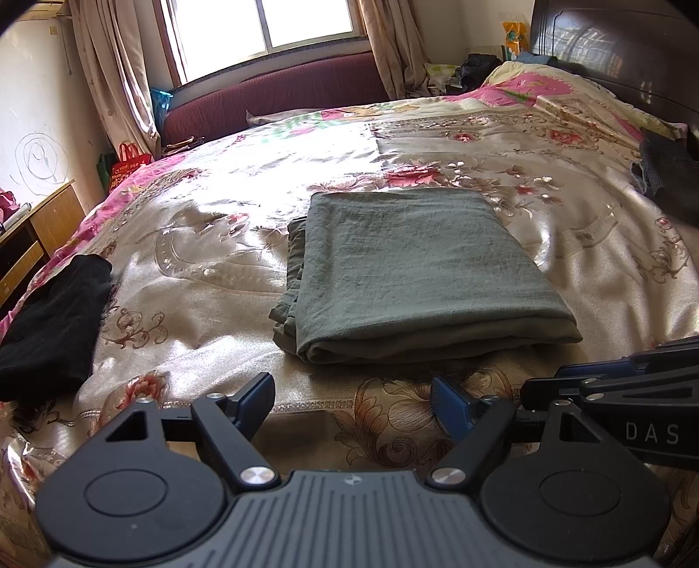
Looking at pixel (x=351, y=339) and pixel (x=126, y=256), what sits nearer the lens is pixel (x=351, y=339).
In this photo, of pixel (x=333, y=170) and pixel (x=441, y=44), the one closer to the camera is pixel (x=333, y=170).
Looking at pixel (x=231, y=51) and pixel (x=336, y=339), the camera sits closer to pixel (x=336, y=339).
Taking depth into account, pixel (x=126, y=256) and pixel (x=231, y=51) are 229.4 cm apart.
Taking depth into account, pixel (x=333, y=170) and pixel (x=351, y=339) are 45.4 cm apart.
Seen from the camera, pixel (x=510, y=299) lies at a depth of 18.3 cm.
